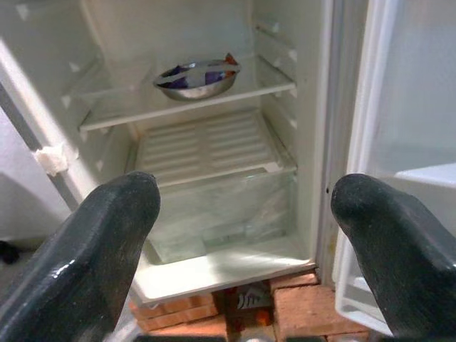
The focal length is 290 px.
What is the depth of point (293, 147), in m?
0.583
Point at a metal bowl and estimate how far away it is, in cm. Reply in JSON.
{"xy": [197, 77], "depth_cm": 50.8}
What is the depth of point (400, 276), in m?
0.070
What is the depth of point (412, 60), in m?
0.305
